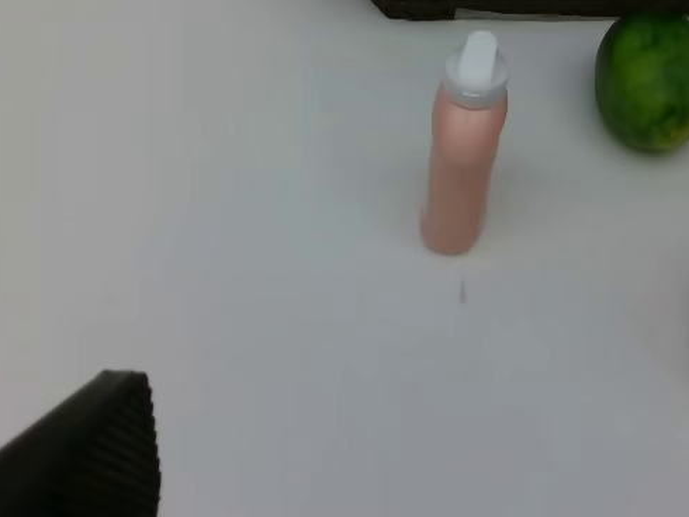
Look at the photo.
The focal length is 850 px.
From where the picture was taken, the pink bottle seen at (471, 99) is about 350 mm away.
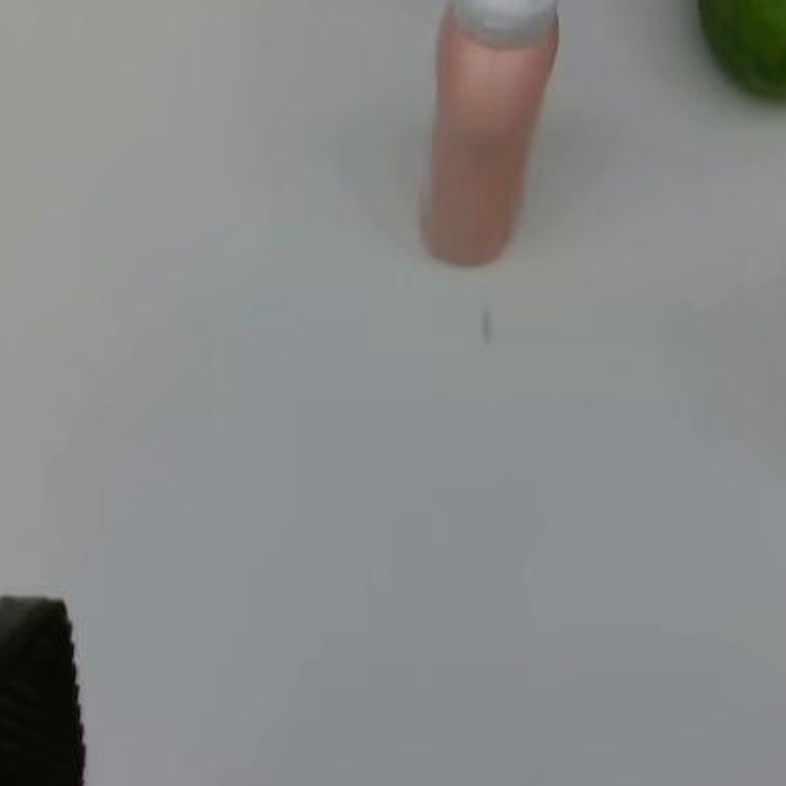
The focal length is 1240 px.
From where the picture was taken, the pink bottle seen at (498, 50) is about 316 mm away.
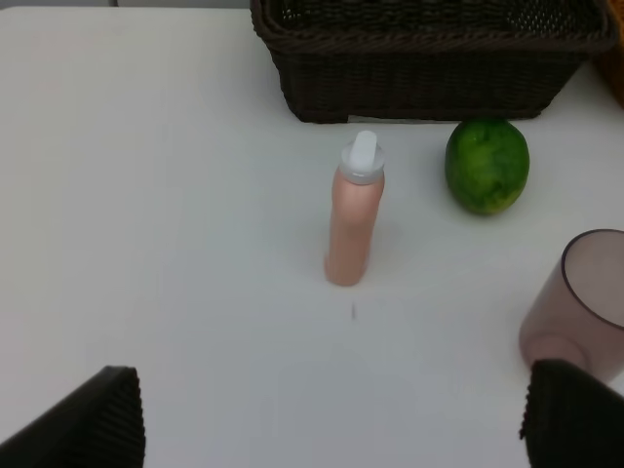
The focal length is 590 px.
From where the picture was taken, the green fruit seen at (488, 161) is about 442 mm away.
